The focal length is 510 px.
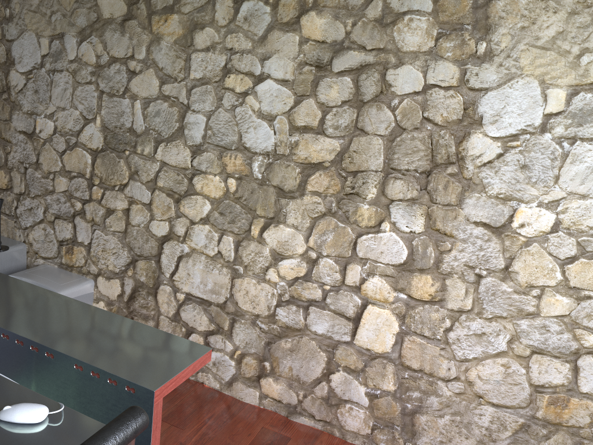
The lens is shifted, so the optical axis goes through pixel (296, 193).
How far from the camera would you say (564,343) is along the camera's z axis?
1.90 meters

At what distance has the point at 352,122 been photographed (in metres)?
2.12

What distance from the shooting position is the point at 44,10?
2.72 metres

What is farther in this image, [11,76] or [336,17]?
[11,76]

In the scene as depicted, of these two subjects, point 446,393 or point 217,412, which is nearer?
point 446,393

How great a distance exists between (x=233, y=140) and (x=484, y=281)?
1.24 meters

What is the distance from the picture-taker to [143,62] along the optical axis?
2.51m

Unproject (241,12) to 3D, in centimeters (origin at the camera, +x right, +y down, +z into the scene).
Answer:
(-24, -80, 225)

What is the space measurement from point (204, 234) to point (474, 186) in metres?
1.27

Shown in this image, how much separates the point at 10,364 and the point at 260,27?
158 centimetres

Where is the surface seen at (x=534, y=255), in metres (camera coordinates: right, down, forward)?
(0.88, 0.23, 1.90)

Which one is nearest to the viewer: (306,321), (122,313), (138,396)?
(138,396)

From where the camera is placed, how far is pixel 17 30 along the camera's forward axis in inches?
111

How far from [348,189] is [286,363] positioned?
888mm

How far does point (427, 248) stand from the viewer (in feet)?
6.76

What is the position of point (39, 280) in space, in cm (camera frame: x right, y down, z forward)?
(-136, 46, 271)

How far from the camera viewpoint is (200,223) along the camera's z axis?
8.20 feet

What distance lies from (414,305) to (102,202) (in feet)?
5.56

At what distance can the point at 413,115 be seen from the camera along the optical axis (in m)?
2.02

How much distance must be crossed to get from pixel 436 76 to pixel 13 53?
2.33m

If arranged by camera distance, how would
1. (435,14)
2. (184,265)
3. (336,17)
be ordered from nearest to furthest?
(435,14)
(336,17)
(184,265)

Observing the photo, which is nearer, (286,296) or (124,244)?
(286,296)

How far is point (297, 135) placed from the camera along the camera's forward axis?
2226mm
